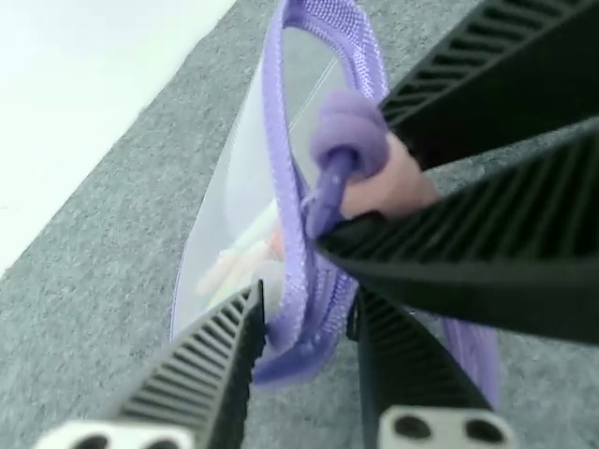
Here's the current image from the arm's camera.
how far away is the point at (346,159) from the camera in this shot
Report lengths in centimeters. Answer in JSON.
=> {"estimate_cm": 7.3}
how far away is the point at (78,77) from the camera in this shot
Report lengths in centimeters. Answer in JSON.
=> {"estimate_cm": 42.6}
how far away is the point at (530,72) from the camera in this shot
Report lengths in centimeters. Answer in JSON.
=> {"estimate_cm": 7.3}
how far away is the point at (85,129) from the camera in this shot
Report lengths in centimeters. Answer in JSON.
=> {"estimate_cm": 44.6}
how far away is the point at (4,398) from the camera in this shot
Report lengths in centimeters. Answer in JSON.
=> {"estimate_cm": 34.0}
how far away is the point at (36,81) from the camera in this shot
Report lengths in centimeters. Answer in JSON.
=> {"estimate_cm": 40.1}
